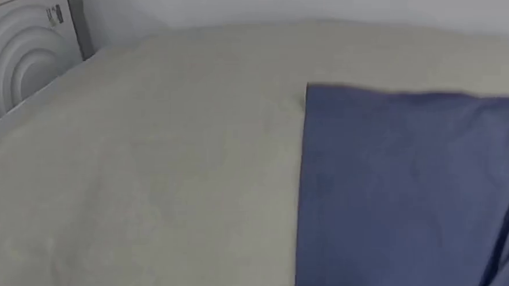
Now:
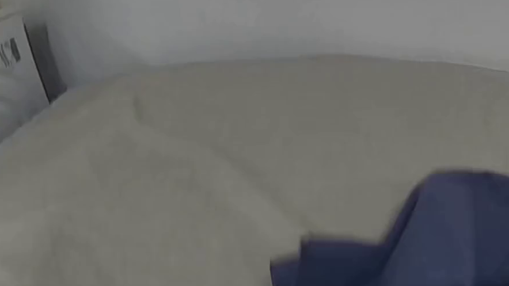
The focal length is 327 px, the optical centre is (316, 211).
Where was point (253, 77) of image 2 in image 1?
[260, 29]
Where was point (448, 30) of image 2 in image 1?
[411, 0]
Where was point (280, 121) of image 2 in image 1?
[279, 46]
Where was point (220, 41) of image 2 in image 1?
[231, 9]
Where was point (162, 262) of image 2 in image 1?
[211, 93]
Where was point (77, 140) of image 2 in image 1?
[131, 63]
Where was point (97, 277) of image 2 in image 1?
[168, 103]
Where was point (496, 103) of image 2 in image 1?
[435, 41]
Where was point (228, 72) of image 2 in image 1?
[240, 27]
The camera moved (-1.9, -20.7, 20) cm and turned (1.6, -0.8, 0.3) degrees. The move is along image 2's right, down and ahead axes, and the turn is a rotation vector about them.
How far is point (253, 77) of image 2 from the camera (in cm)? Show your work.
Match in image 1: (260, 29)
Lens distortion: too large to triangulate
Depth ≈ 61.2 cm
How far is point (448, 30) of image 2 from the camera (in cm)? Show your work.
Match in image 1: (411, 0)
Lens distortion: too large to triangulate
Depth ≈ 73.3 cm
